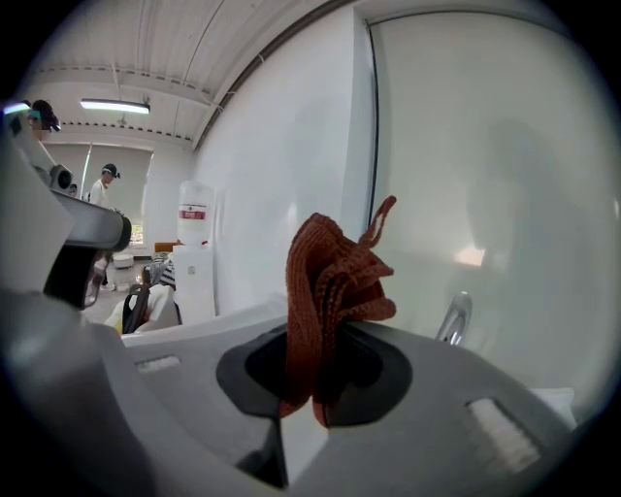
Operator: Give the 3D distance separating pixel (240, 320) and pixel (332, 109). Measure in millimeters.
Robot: roughly 736 millimeters
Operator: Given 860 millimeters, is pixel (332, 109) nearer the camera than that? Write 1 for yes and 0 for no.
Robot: 1
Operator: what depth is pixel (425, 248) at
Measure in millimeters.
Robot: roughly 361 millimeters
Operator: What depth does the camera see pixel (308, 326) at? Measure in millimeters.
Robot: roughly 70 millimeters
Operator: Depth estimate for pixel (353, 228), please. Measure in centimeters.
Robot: roughly 43.5 centimeters
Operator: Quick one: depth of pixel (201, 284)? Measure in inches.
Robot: roughly 34.8 inches
